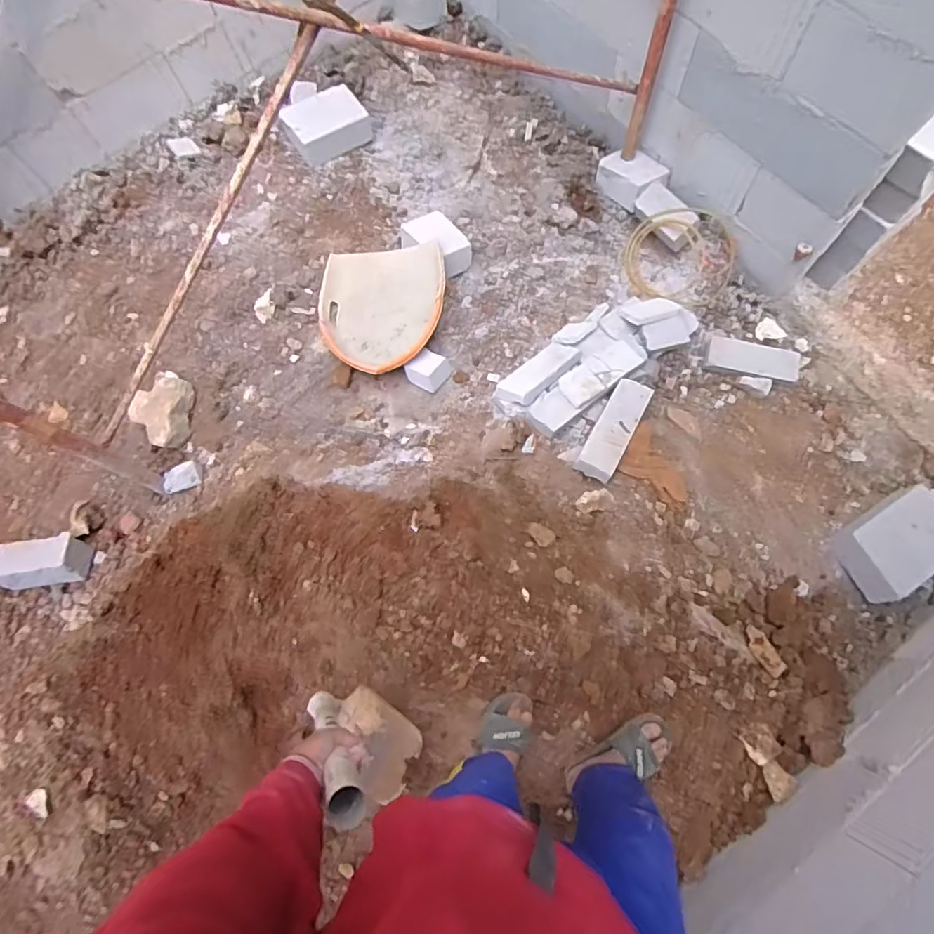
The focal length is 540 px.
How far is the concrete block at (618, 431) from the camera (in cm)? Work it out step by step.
Edges: (639, 383), (589, 477)
Actual size ≈ 30.4 cm
Size in pixels = √((639 - 589)² + (477 - 383)²) = 106 px
Distance = focal length × actual size / size in pixels = 540 × 30.4 / 106 = 154.9 cm
